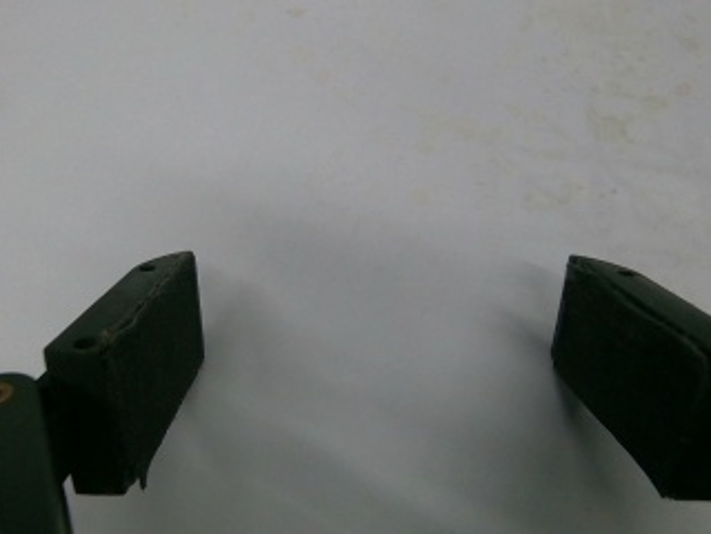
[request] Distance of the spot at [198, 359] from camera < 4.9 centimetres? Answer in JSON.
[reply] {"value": false}
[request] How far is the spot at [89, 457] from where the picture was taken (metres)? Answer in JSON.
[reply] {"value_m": 0.058}
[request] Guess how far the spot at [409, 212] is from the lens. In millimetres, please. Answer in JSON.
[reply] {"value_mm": 122}
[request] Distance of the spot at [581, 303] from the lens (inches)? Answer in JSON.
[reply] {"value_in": 3.4}
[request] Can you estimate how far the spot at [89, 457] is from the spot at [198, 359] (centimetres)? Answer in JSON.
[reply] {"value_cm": 4.2}
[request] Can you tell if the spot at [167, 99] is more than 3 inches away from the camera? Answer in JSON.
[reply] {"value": true}
